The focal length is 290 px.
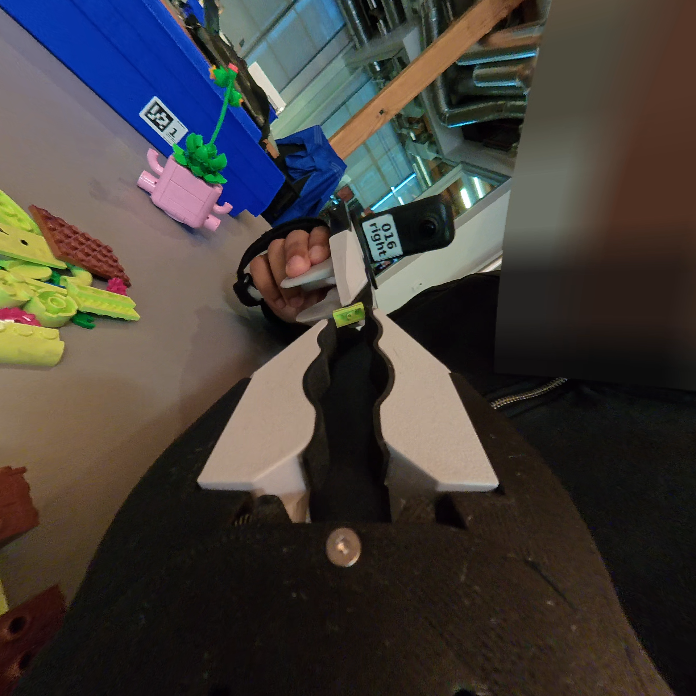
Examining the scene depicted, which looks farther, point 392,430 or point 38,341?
point 38,341

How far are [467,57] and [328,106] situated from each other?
3.212 m

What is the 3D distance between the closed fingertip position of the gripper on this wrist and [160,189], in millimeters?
251

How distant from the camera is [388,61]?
409.9 centimetres

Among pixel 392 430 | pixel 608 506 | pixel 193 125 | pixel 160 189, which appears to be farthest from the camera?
pixel 193 125

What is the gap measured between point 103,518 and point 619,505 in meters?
0.259

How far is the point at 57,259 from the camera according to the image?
5.89 inches

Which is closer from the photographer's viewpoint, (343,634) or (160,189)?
(343,634)

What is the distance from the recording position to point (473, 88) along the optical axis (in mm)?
2888

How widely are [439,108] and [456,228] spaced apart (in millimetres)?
1617

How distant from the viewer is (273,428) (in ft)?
0.252

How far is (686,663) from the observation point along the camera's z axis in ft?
0.419

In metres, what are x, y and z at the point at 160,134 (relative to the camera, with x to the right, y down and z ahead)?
(-0.229, -0.260, 0.356)

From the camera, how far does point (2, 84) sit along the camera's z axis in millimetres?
206

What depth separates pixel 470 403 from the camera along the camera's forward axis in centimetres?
8.5

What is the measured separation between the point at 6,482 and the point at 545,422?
0.270m

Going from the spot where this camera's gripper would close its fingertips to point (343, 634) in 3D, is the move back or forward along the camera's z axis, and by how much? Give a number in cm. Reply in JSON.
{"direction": "back", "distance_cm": 11.2}

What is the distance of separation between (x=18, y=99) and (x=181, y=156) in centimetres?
10.3

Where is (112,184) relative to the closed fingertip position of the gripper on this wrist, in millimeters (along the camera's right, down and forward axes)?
(-199, -124, 95)

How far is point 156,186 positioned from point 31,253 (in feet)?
0.576

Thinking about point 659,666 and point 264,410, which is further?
point 659,666

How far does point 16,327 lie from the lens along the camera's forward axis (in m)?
0.120

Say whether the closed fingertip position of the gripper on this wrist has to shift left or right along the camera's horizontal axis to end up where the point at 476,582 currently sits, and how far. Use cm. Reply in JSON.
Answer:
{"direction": "right", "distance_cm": 2.0}

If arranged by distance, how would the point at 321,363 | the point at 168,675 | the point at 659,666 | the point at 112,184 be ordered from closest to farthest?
the point at 168,675 < the point at 321,363 < the point at 659,666 < the point at 112,184

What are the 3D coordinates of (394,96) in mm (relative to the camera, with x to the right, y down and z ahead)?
(375, -2037, 2369)

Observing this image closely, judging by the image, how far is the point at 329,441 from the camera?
0.818 ft

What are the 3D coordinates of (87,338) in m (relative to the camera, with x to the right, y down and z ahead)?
(-0.136, -0.005, 0.152)
